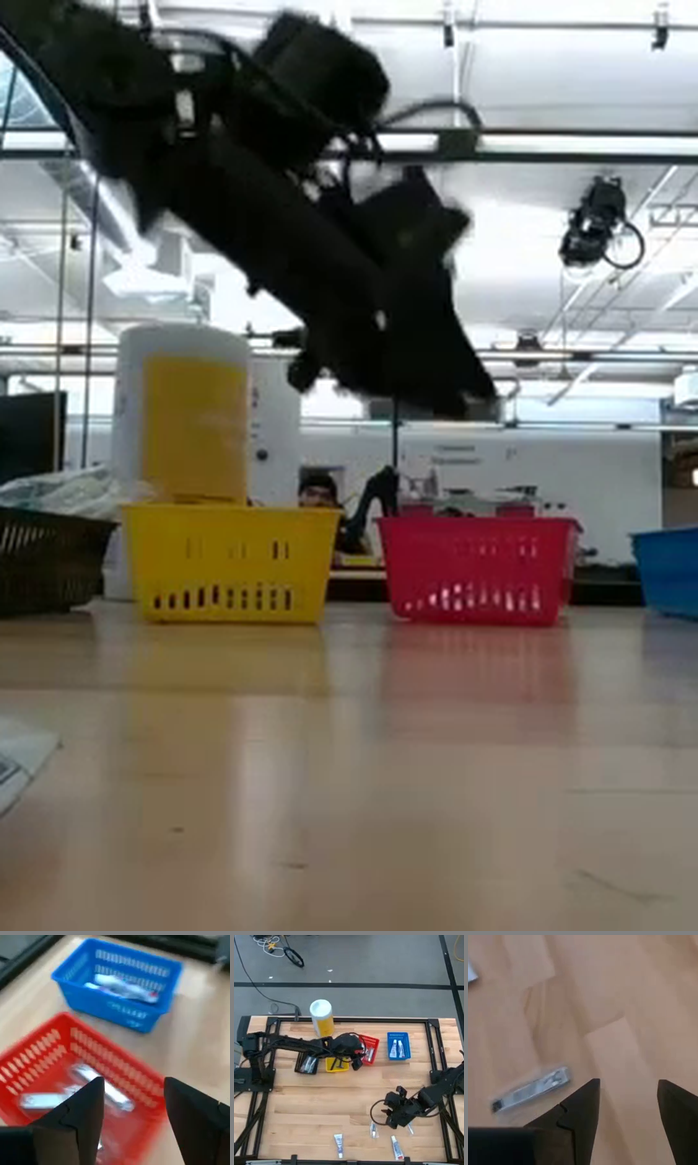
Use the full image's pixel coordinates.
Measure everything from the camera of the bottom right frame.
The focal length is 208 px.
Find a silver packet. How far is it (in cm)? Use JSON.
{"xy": [529, 1090], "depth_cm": 18.3}
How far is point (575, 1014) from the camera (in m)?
0.20
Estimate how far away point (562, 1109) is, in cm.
6.9
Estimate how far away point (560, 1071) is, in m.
0.18
